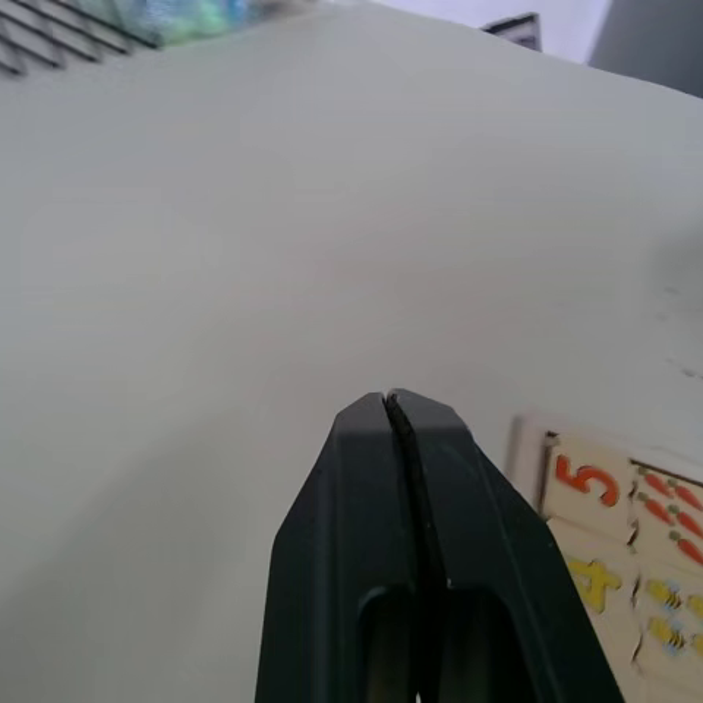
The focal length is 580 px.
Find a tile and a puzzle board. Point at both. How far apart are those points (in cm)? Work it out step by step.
Tile: at (589, 479), depth ~ 19.3 cm
Puzzle board: at (683, 552), depth ~ 17.3 cm
Gap across the image ~ 2.7 cm
Depth gap = 19.3 - 17.3 = 2.0 cm
Distance = sqrt(gap across the image**2 + depth gap**2) = sqrt(2.7**2 + 2.0**2) = 3.4 cm
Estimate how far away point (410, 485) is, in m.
0.07
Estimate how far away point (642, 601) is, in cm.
16.0
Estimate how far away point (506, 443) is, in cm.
20.2
